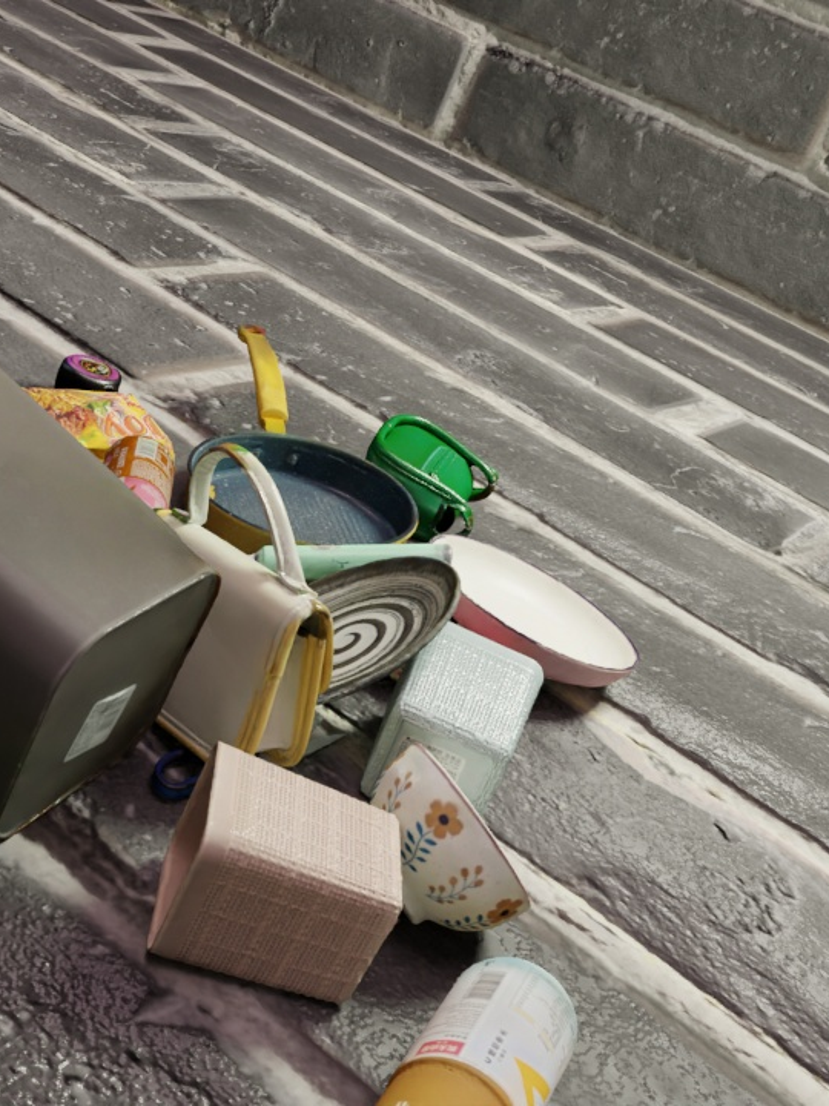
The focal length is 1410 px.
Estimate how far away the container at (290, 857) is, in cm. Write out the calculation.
Edge pixels: (171, 840), (391, 931)
True size ≈ 12.5 cm
Size in the image = √((391 − 171)² + (931 − 840)²) = 238 px
Distance from the camera = focal length × true size / size in the image = 1410 × 12.5 / 238 = 74.1 cm
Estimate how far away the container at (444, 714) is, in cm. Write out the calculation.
Edge pixels: (445, 625), (373, 790)
True size ≈ 11.8 cm
Size in the image = √((445 − 373)² + (790 − 625)²) = 180 px
Distance from the camera = focal length × true size / size in the image = 1410 × 11.8 / 180 = 92.4 cm
